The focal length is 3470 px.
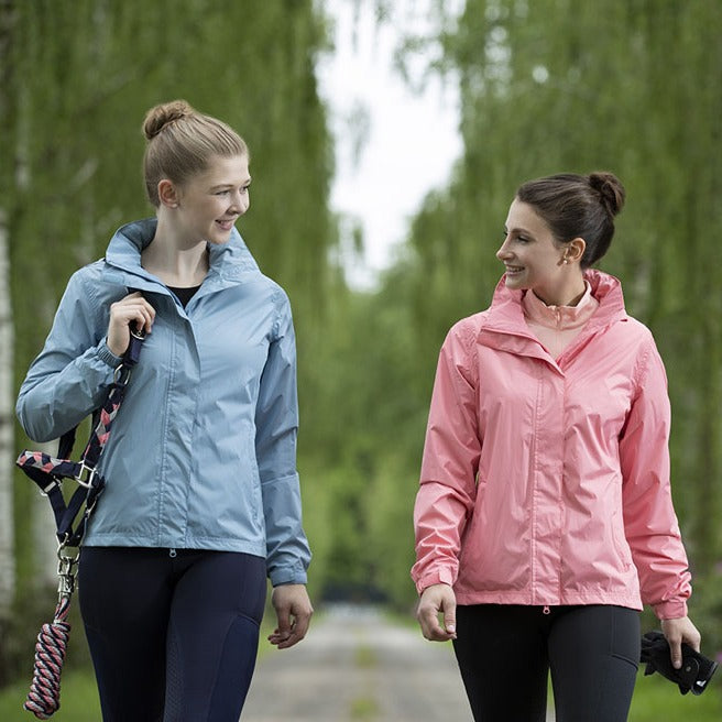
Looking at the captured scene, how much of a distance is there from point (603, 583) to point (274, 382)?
2.72ft

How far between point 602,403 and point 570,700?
0.69m

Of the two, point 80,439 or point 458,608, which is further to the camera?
point 80,439

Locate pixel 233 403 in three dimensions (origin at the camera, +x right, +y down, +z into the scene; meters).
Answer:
(-0.26, 0.09, 7.09)

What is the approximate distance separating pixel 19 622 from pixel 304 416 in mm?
18387

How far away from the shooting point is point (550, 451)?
7355 millimetres

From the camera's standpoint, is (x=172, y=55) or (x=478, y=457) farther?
(x=172, y=55)

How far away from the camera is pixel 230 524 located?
6.89 meters

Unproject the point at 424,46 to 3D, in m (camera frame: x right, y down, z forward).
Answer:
(0.66, -3.29, 36.31)

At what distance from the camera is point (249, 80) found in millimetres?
22891

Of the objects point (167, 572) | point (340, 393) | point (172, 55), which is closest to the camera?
point (167, 572)

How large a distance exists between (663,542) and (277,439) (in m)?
0.86

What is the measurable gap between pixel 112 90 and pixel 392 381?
110 feet

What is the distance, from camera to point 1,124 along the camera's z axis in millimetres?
18703

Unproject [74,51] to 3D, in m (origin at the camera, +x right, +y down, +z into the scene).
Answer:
(-1.47, -1.59, 17.86)

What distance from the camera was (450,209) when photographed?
120 ft

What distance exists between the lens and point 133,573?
6.86 meters

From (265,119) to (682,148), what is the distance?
7.32 meters

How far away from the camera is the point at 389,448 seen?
189ft

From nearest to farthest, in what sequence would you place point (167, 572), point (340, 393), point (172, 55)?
1. point (167, 572)
2. point (172, 55)
3. point (340, 393)

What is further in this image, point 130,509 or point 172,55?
point 172,55

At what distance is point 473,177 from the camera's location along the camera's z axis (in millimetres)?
30656

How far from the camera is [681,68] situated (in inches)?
695
